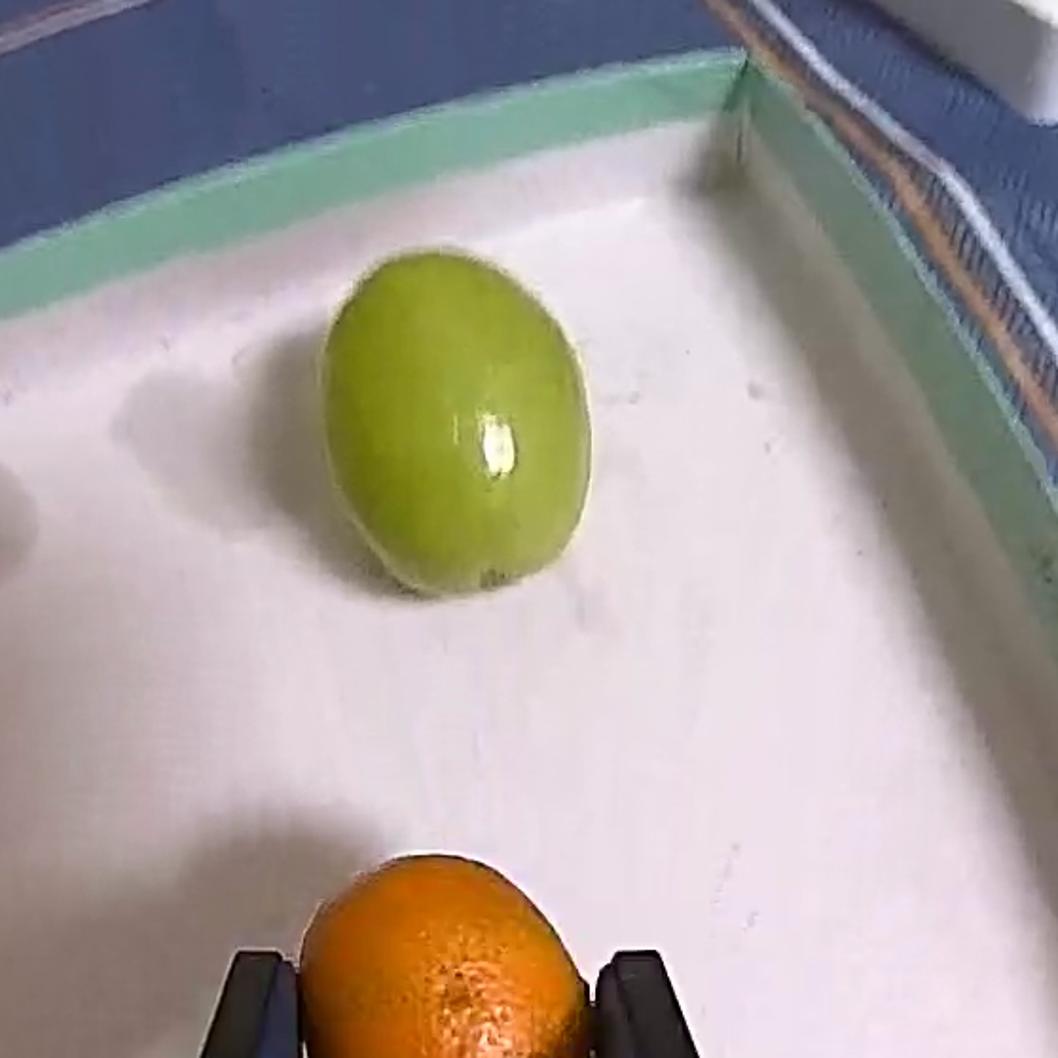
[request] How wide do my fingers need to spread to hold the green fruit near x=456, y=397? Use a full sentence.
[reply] The estimated width of the green fruit near x=456, y=397 is 0.035 m.
